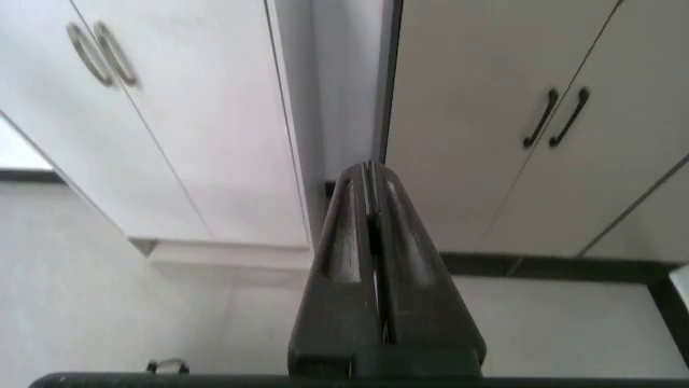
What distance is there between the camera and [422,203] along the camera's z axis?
0.89 meters

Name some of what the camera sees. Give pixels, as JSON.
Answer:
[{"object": "white cabinet", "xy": [184, 128]}]
